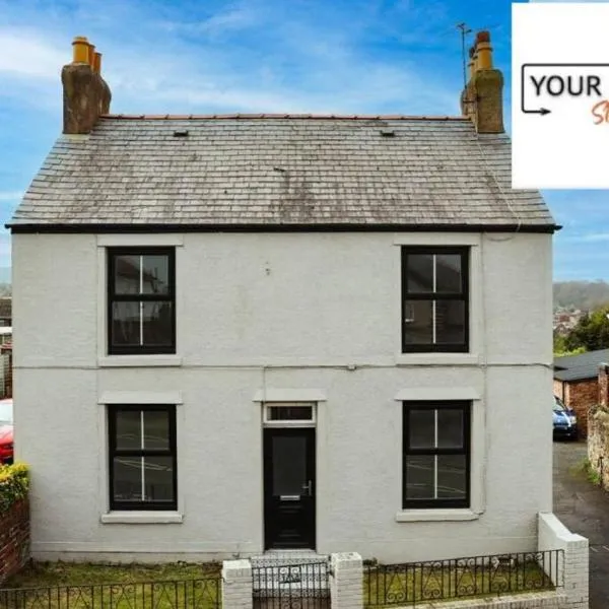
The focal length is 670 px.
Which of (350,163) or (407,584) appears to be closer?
(407,584)

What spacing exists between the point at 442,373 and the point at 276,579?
4.38 m

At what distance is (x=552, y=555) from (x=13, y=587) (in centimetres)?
859

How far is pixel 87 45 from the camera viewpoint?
13.4 m

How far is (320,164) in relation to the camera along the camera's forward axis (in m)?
12.7

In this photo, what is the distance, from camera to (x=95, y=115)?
44.1ft

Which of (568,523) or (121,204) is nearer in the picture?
(121,204)

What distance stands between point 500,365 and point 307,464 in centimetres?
379

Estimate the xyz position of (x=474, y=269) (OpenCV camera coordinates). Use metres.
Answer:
(2.96, -0.61, 11.64)

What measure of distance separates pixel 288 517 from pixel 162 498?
2.22 meters

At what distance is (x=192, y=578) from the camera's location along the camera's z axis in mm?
10945

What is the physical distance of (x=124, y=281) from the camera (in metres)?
11.7

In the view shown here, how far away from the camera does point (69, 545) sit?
11.6 meters

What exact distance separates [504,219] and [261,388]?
513cm

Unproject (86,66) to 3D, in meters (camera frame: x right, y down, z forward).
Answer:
(-4.31, -4.71, 13.24)

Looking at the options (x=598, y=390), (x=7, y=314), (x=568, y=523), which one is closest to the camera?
(x=568, y=523)

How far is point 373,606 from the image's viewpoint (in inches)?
385

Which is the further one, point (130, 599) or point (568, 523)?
point (568, 523)

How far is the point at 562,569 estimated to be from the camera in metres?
10.3

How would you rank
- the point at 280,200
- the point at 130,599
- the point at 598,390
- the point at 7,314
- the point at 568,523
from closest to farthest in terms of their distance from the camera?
the point at 130,599
the point at 280,200
the point at 568,523
the point at 598,390
the point at 7,314

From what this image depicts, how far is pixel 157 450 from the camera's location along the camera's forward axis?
11609 millimetres

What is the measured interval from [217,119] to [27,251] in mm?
4687

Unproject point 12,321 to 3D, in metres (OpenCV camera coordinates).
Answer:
(-5.04, 0.29, 11.56)
